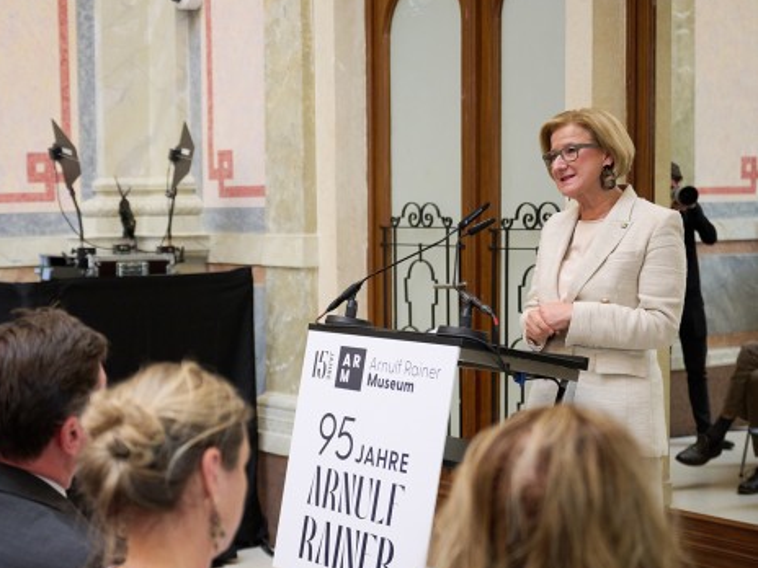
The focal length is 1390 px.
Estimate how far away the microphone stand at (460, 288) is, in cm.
335.6
